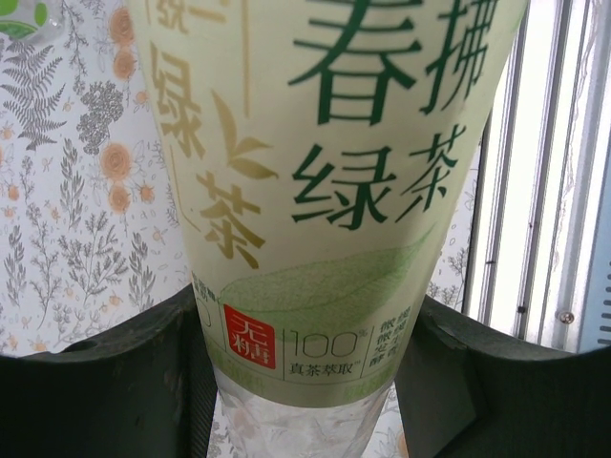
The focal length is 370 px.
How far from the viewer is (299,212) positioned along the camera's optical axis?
0.059 m

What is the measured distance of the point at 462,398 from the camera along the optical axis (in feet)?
0.245

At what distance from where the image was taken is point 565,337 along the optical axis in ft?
1.035

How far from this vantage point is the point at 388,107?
0.165ft

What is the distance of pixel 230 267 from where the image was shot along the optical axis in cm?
7.0

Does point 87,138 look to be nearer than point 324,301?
No

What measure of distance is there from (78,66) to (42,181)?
0.146 m

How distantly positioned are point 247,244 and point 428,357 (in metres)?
0.058

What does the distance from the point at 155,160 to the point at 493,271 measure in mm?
357

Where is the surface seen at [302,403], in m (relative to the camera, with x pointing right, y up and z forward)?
(0.000, -0.043, 0.092)

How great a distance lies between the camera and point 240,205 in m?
0.061

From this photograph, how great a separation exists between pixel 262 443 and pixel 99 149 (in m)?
0.417

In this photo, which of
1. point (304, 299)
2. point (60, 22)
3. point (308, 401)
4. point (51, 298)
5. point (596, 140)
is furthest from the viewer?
point (51, 298)

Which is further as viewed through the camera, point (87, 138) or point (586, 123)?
point (87, 138)

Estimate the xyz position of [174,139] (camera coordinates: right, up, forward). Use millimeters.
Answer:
(-21, 15, 61)

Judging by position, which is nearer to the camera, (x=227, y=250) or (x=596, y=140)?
(x=227, y=250)

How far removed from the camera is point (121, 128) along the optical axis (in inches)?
16.37

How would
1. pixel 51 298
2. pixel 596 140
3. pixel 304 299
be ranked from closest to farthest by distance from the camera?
1. pixel 304 299
2. pixel 596 140
3. pixel 51 298

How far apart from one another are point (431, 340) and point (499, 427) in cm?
2.7

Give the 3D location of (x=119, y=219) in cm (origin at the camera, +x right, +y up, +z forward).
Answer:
(-20.9, 1.1, 42.8)

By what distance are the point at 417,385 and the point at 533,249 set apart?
0.272 m

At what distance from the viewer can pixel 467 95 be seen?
0.055 metres

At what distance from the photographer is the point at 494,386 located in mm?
64
